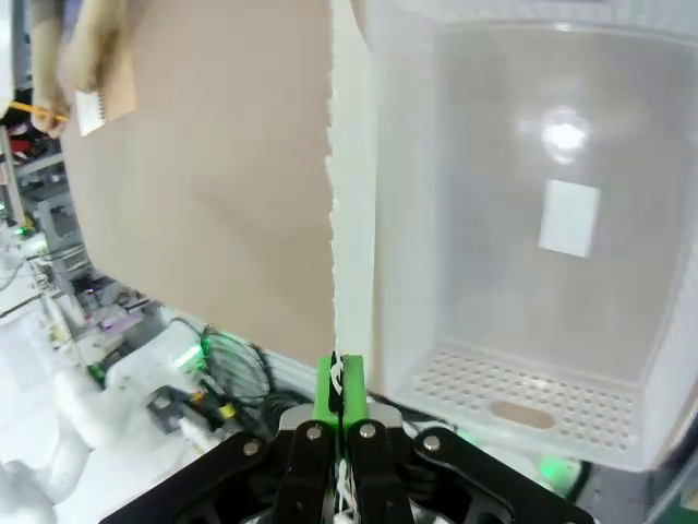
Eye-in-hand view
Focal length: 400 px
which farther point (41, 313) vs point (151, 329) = point (151, 329)
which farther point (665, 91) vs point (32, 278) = point (32, 278)
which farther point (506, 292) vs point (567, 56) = point (506, 292)
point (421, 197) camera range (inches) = 10.7
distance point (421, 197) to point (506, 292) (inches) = 4.0
